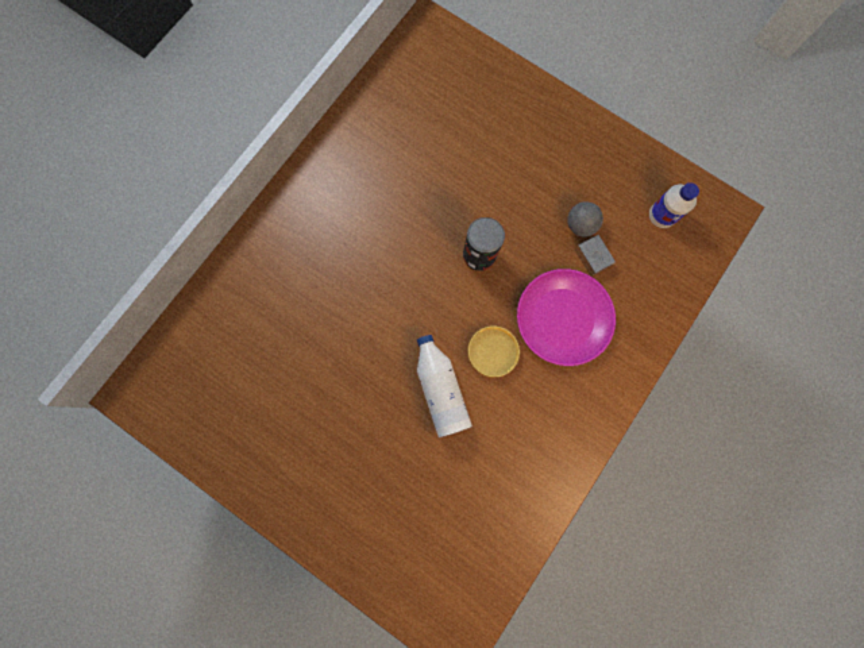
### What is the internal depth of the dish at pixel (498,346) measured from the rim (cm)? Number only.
2

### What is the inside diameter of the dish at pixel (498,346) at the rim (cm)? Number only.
9

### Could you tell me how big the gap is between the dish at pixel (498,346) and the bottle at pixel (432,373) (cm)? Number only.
4

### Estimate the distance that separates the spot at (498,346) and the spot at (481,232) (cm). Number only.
22

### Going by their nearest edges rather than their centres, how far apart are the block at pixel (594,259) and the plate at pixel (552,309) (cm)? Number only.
1

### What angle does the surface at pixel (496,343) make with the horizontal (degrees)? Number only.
0

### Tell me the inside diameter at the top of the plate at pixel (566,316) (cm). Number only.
18

